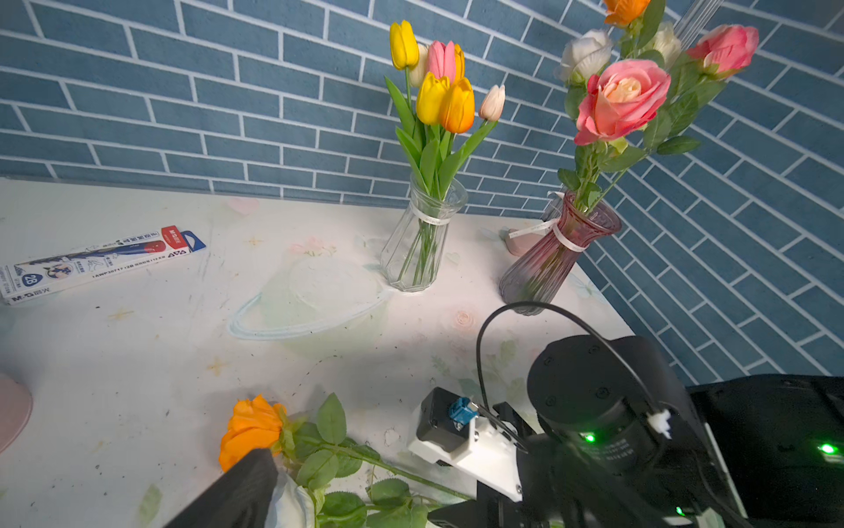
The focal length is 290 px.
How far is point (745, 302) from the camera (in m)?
0.553
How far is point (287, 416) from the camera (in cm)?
34.7
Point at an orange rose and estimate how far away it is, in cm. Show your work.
Location: (250, 427)
Edges: (227, 427), (273, 445)
Size in pixels = √((273 − 227)² + (445 − 427)²) = 49 px
Real size ≈ 4.5 cm
Distance from the camera = focal length × real size / size in pixels = 290 × 4.5 / 49 = 26.6 cm
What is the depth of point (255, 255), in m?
0.478
